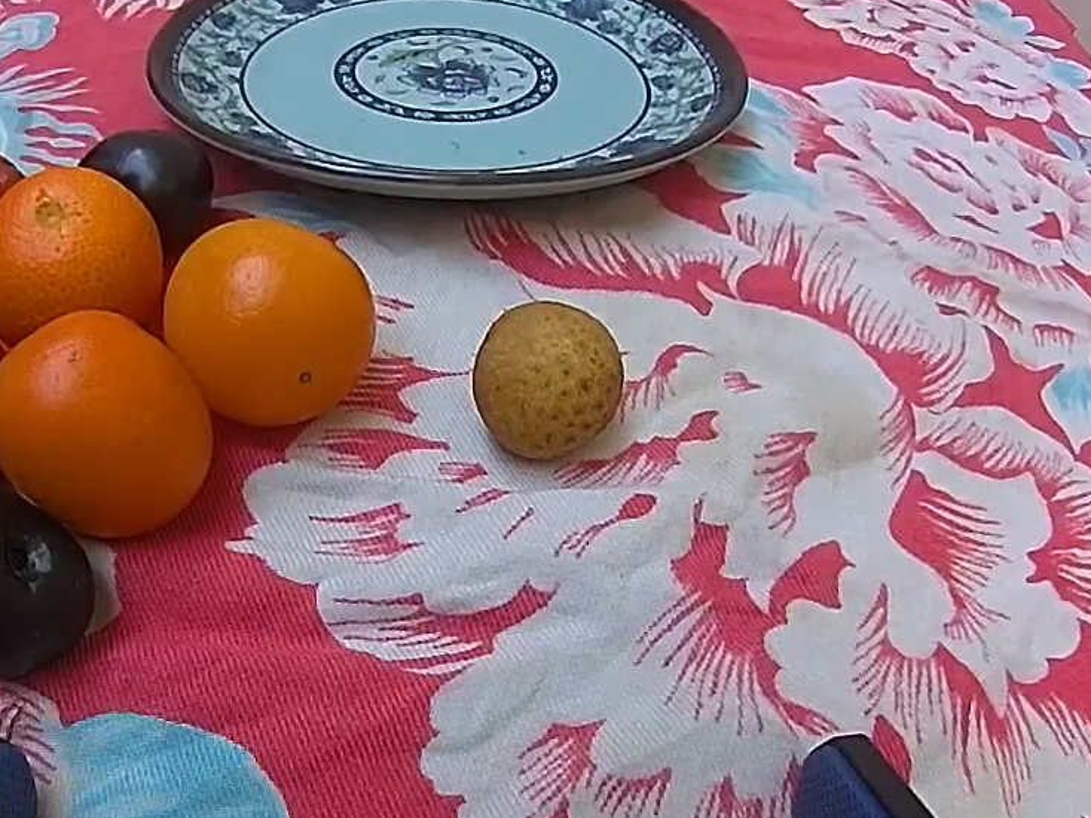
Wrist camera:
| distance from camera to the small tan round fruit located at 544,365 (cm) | 13 |
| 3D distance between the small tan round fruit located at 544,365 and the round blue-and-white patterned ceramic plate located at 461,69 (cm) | 12 |
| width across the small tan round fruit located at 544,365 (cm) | 2 |
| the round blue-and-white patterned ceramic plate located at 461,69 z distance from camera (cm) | 22 |
